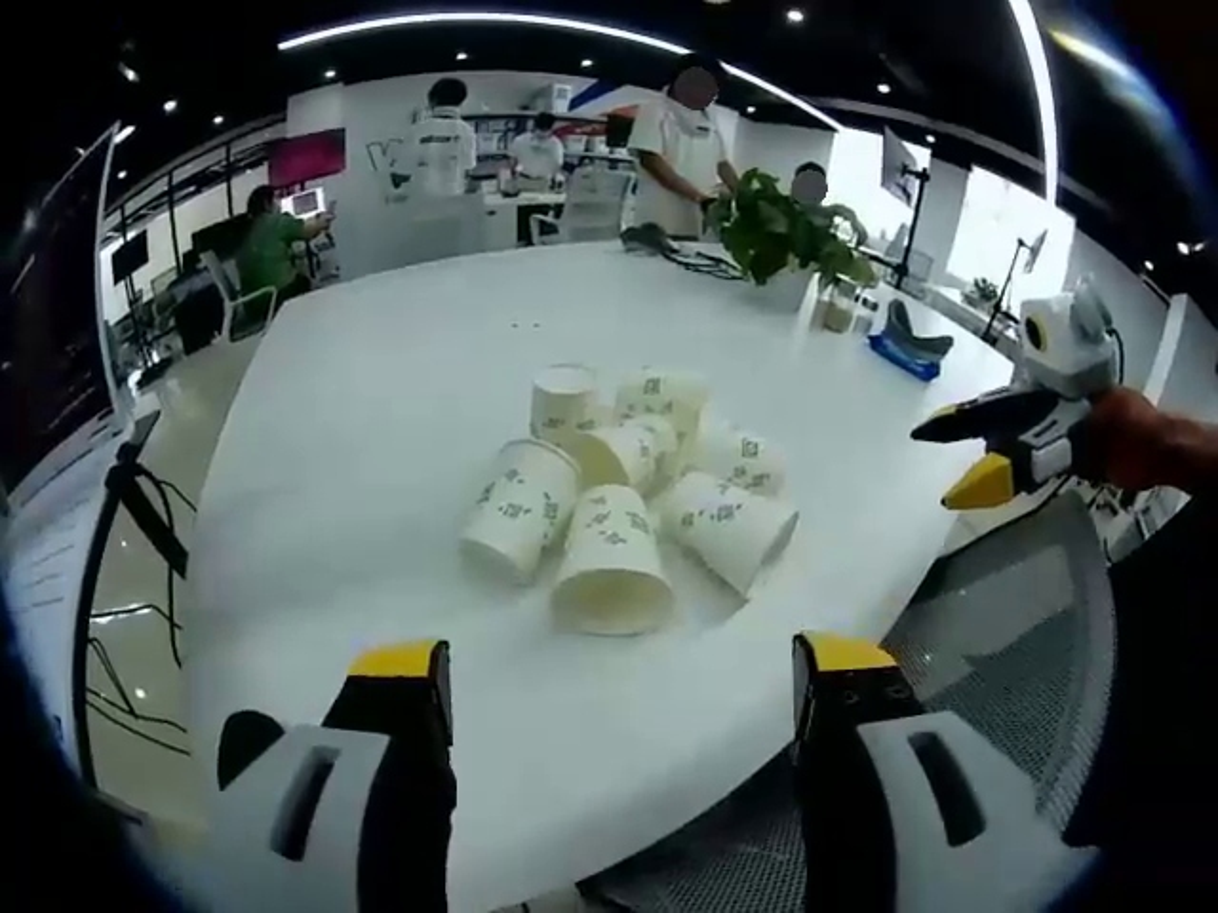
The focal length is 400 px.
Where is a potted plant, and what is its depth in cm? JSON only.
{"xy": [785, 242], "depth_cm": 69.5}
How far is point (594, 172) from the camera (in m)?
1.99
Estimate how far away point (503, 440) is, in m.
0.39
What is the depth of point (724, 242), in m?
0.85
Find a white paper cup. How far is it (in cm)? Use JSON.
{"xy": [737, 531], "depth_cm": 25.4}
